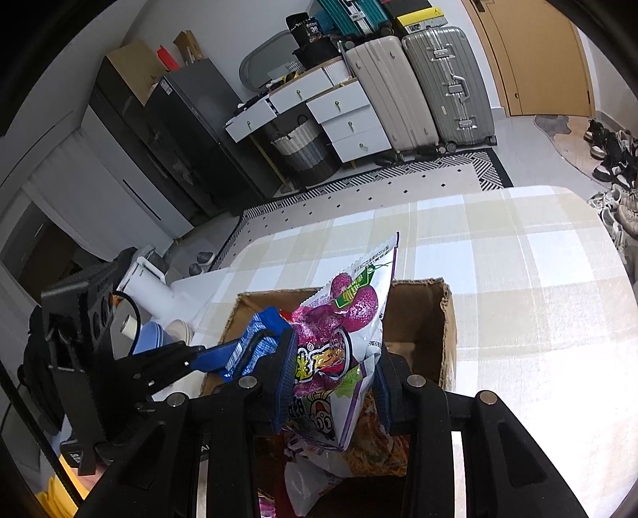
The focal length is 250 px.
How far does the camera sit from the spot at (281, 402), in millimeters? Approx. 73 mm
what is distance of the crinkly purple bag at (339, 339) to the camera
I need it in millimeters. Approx. 104 mm
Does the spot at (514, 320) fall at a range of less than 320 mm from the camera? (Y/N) Y
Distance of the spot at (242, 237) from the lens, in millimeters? Approx. 1923 mm
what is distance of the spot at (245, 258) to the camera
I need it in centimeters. Approx. 51.7 cm
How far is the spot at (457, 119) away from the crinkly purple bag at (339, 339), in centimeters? Approx. 160.7 cm
